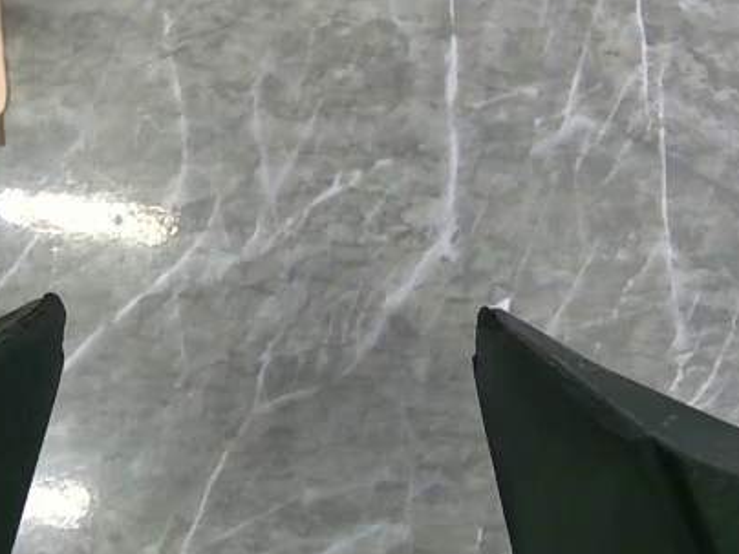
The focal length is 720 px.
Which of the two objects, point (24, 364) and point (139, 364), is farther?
point (139, 364)

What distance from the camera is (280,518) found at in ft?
1.04

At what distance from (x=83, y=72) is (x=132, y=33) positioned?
27 mm

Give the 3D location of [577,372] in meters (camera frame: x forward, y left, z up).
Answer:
(0.111, -0.031, -0.014)

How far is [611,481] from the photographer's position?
9.1 cm

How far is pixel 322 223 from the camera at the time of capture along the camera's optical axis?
318 millimetres

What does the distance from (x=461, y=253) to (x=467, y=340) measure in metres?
0.04

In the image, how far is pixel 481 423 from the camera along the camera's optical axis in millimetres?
339

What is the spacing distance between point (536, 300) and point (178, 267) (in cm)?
16.6

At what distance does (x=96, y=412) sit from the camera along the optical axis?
295mm

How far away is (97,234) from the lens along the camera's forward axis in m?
0.29

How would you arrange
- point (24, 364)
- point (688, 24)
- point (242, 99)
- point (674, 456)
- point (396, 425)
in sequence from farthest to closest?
1. point (688, 24)
2. point (396, 425)
3. point (242, 99)
4. point (24, 364)
5. point (674, 456)

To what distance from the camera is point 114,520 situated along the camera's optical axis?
299 millimetres

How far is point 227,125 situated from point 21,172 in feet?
0.29

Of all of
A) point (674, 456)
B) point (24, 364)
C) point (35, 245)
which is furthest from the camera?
point (35, 245)

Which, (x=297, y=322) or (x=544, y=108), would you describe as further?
(x=544, y=108)

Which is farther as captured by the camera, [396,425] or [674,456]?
[396,425]

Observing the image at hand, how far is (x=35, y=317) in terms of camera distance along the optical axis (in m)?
0.13

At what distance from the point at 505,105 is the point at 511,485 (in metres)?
0.24

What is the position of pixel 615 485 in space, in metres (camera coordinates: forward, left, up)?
(0.090, -0.029, -0.025)

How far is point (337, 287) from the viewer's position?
1.052 ft

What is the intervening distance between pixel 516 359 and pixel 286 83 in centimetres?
22.0

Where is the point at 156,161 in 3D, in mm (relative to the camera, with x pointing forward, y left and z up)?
(299, 92, 50)
